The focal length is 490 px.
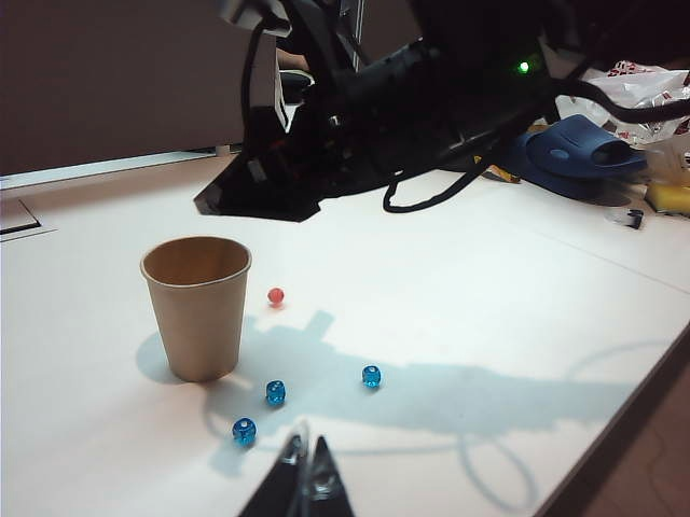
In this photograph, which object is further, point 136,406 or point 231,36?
point 231,36

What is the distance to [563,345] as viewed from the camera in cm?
46.1

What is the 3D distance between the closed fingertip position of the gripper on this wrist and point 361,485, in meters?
0.239

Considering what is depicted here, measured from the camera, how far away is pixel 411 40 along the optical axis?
3.310 feet

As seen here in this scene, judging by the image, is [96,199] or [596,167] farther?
[596,167]

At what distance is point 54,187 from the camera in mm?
665

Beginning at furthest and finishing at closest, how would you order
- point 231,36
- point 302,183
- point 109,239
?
point 231,36, point 109,239, point 302,183

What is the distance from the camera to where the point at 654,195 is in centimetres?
81.8

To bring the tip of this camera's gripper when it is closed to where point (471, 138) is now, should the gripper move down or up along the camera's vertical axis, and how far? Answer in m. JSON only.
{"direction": "up", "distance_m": 0.098}

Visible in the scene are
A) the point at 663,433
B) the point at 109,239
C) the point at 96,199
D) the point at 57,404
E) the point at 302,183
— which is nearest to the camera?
the point at 302,183

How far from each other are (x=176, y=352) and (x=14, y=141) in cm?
45.4

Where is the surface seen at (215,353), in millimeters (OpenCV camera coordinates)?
(-103, 70, 363)

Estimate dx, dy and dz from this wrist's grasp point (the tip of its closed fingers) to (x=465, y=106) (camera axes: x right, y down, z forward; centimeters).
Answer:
(6.2, -11.1, 13.7)

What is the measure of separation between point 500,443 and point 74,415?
0.297 metres

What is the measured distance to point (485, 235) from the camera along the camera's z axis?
26.08 inches

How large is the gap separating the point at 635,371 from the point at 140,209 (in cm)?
58.3

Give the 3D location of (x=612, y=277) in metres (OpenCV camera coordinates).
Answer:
(0.310, 0.021, 0.590)

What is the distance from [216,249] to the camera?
1.268ft

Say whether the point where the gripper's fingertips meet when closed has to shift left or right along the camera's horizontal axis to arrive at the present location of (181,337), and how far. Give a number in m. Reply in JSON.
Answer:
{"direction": "left", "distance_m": 0.113}

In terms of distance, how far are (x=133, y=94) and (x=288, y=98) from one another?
24.18 inches

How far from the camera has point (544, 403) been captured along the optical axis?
0.390 meters

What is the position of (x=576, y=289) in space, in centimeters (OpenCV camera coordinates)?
(25.1, 3.3, 55.5)

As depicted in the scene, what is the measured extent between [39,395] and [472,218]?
0.560 m

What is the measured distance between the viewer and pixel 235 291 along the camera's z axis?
0.344 metres

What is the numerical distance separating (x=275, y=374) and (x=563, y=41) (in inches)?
11.74

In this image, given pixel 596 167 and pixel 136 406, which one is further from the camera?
pixel 596 167

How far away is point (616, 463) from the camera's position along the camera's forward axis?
4.149 feet
